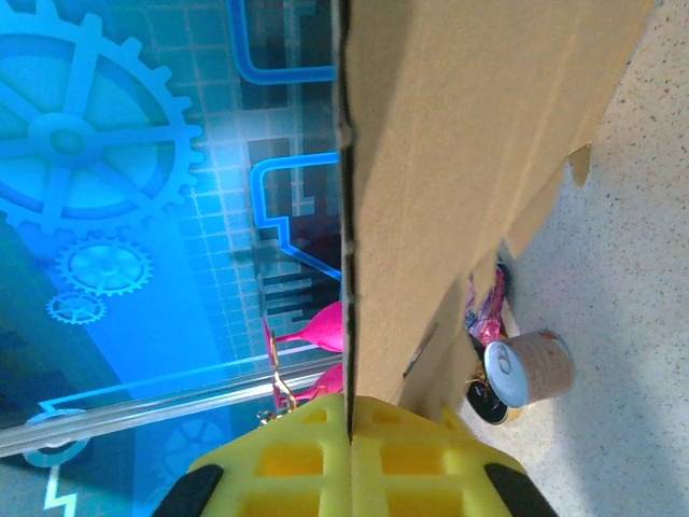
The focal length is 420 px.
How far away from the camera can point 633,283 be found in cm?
36.0

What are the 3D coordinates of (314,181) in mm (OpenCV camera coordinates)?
(-44, -115, 599)

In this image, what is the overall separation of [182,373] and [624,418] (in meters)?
0.757

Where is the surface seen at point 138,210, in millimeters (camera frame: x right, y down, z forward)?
(-276, -69, 556)

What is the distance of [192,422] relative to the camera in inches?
34.88

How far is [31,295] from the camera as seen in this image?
24.06 inches

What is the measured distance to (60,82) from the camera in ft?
1.388

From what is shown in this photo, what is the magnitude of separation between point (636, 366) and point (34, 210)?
2.227 feet

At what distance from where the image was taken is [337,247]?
2.337ft

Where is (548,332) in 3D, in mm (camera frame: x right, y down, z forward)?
(228, 78, 472)

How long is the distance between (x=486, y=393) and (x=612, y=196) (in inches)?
13.26

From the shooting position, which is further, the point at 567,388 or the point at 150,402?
the point at 150,402

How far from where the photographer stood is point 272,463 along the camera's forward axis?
7.1 centimetres

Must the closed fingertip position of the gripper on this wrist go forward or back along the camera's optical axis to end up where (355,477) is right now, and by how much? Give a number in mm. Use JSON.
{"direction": "back", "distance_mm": 33}

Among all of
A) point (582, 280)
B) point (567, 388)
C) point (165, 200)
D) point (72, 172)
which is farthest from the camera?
point (165, 200)

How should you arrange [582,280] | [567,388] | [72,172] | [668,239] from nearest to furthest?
[668,239], [582,280], [567,388], [72,172]

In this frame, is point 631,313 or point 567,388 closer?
point 631,313

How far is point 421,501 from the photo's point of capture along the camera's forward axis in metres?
0.059

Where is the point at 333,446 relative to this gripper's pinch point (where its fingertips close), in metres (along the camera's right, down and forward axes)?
(-0.004, -0.004, -0.024)

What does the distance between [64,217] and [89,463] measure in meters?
0.554

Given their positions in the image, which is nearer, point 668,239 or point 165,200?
point 668,239

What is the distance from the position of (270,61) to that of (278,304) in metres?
0.438

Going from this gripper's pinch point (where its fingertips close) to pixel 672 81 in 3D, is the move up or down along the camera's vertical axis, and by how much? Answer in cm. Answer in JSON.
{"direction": "up", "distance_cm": 16.6}

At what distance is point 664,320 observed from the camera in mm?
337

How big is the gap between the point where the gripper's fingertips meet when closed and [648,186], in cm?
35.1

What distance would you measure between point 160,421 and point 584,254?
2.800 feet

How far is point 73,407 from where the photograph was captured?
836mm
